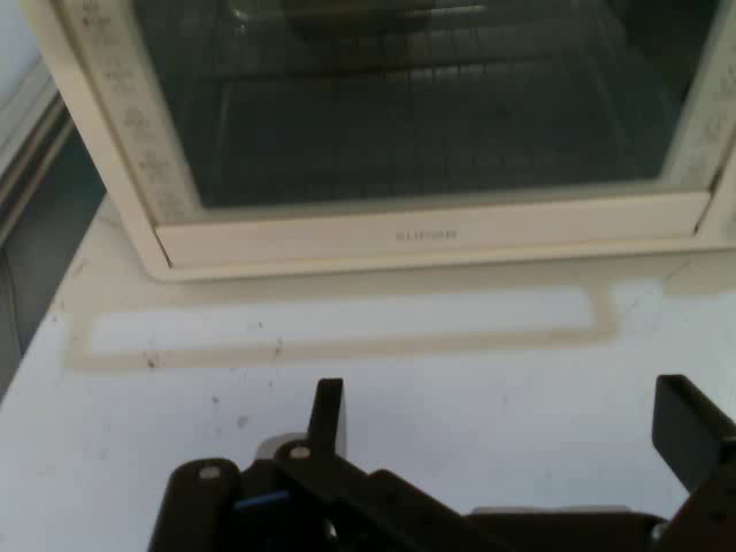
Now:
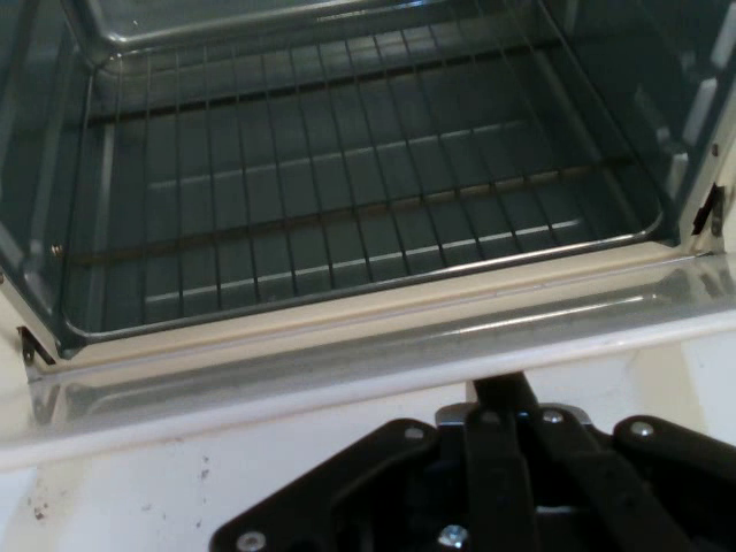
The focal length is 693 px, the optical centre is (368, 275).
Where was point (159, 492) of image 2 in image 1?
[242, 360]
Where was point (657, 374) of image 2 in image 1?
[649, 323]
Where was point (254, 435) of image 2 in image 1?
[318, 329]
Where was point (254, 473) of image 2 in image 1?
[315, 356]
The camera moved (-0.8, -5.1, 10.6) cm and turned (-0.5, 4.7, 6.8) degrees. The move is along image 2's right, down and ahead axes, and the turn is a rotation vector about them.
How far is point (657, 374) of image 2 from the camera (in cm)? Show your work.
Match in image 1: (649, 323)
Lens distortion: small
With the camera's turn undone = (649, 323) rotated by (0.5, -4.7, -6.8) degrees = (588, 286)
Disparity in y = 286 - 374 = -88 px
Pixels from centre = 286 - 275 = 11 px
Depth = (focal length · move down - pixels from centre · move ahead) / disparity = (693 · (-5.1) - 11 · 10.6) / (-88) = (-3534.3 - 116.6) / (-88) = -3650.9 / (-88) = 41.5 cm
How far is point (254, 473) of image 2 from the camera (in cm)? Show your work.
Match in image 1: (315, 356)
Lens distortion: small
With the camera's turn undone = (315, 356) rotated by (0.5, -4.7, -6.8) degrees = (267, 360)
Disparity in y = 360 - 473 = -113 px
Pixels from centre = 360 - 275 = 85 px
Depth = (focal length · move down - pixels from centre · move ahead) / disparity = (693 · (-5.1) - 85 · 10.6) / (-113) = (-3534.3 - 901) / (-113) = -4435.3 / (-113) = 39.3 cm
